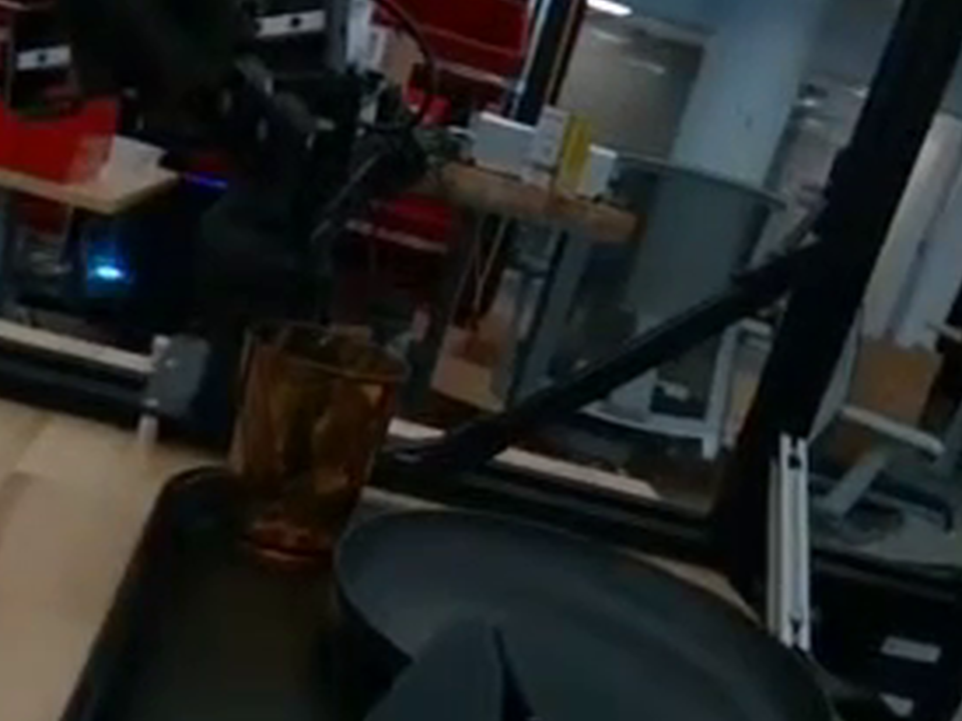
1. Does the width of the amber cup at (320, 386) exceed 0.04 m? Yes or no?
Yes
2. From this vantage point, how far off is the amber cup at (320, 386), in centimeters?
58.5 cm
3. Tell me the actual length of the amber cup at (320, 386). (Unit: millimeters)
131 mm
